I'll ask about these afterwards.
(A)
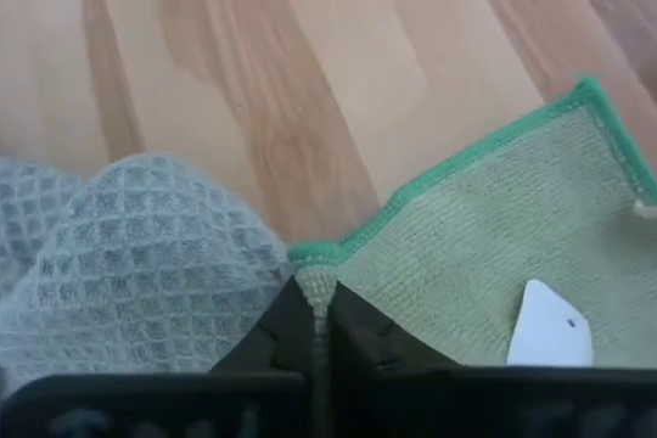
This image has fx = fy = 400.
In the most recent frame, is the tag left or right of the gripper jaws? Right.
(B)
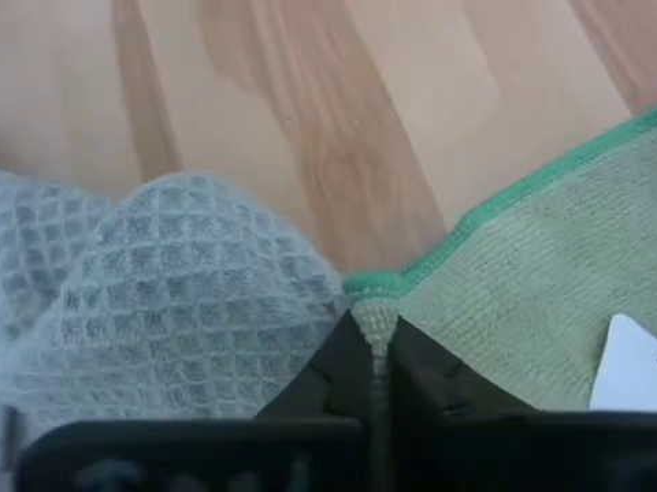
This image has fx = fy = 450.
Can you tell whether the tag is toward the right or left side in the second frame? Right.
